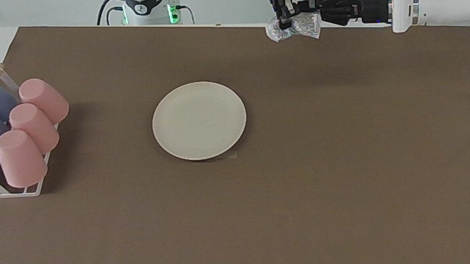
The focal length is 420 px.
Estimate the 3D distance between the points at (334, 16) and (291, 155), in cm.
34.5
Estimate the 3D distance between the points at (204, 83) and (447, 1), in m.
0.610
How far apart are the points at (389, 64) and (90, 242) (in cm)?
86.2
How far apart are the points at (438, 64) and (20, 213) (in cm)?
109.5
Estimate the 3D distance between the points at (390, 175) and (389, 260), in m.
0.196
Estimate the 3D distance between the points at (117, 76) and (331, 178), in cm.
62.7
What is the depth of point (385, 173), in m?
0.974
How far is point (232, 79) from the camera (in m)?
1.132
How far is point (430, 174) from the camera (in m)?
0.972
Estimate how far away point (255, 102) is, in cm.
108.6
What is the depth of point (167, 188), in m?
0.944
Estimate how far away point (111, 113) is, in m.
1.056
